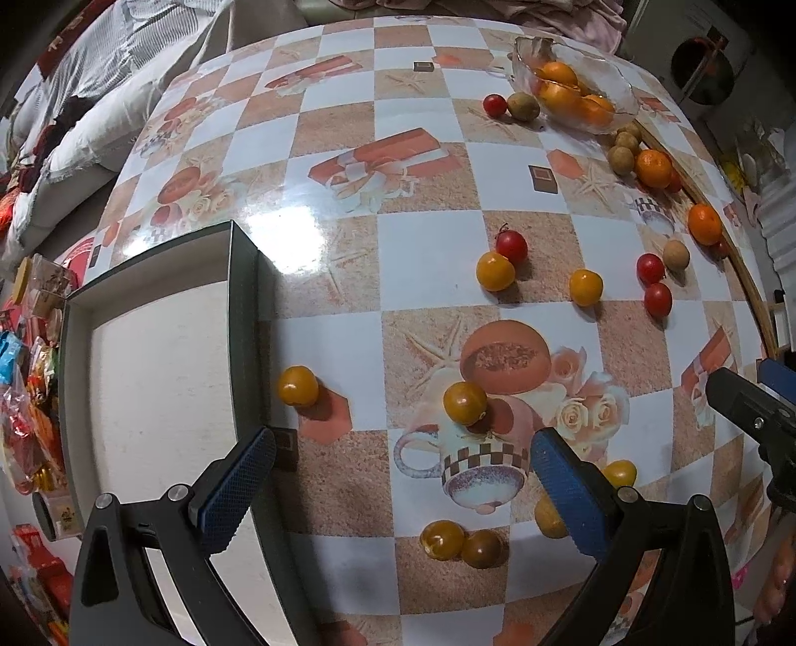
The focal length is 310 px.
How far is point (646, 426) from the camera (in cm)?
14.8
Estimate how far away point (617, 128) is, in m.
0.170
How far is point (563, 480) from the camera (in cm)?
7.8
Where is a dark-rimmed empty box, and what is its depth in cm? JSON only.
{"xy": [159, 377], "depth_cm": 16.2}
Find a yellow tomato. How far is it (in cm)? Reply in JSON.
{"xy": [465, 403], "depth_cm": 14.0}
